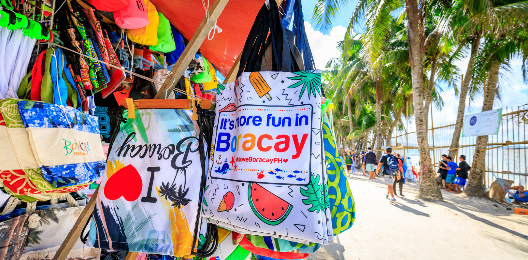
- How far is the spot at pixel (259, 85) from me, looking through this camera in m?
- 0.675 m, roughly.
- Is the wooden hanger at less than 2 m from the camera? (yes/no)
- Yes.
- Report the depth value at the drawstring bag cord @ (207, 136). Measure in m.
- It's roughly 0.753 m from the lens.
- Given the spot at pixel (66, 152) and the spot at pixel (293, 165), return the one farther from the camera.
- The spot at pixel (66, 152) sits farther back.
- Depth estimate for the hanging tote bag @ (151, 187), please. Measure in m.
- Estimated at 0.716 m.
- Please report the distance between the lens and the spot at pixel (129, 203). Measure in m.
- I'd estimate 0.713 m.
